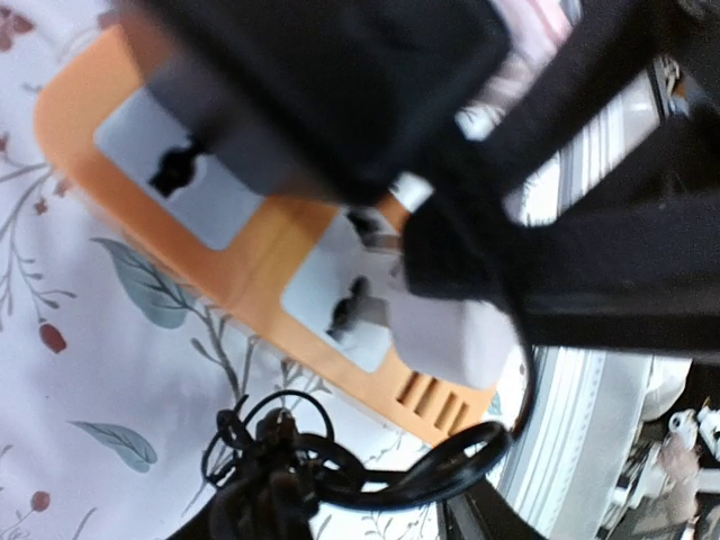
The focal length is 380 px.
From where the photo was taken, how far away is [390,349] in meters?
0.098

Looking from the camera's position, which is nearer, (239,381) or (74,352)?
(74,352)

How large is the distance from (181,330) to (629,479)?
2.591ft

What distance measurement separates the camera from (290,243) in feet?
0.260

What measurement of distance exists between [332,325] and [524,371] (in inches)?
6.70

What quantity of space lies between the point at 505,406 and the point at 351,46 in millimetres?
214

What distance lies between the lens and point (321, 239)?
0.084 m

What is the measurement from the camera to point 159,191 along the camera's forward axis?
0.203 ft

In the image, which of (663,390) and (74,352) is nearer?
(74,352)

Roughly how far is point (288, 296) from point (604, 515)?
2.615ft

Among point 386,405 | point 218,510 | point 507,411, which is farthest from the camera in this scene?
point 507,411

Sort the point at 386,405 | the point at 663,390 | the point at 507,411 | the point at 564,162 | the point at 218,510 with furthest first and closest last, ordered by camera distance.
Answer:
the point at 663,390, the point at 564,162, the point at 507,411, the point at 386,405, the point at 218,510

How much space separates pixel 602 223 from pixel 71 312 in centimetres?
10.8

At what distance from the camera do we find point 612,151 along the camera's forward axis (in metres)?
0.307

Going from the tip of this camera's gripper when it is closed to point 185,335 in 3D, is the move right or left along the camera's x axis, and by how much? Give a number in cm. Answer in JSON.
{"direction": "left", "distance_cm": 4.7}

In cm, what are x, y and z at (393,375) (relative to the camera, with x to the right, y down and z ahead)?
(1.0, 3.0, 9.9)

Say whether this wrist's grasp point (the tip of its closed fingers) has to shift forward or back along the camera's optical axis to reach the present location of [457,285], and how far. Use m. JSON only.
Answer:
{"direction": "back", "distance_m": 0.038}

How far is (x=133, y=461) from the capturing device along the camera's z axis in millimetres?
85

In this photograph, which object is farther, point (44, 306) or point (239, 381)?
point (239, 381)

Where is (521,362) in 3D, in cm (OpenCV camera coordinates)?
(9.6, 5.8, 20.5)

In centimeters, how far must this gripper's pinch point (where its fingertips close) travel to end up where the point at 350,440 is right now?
4.1

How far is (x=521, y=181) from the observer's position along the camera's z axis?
5.6 cm

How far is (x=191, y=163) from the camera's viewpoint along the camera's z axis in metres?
0.065

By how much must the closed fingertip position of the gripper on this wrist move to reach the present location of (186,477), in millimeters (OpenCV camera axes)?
(-51, 11, 2)

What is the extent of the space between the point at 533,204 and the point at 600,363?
213 millimetres

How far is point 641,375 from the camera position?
0.496m

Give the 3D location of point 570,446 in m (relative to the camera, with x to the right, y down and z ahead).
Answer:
(0.194, 0.165, 0.284)
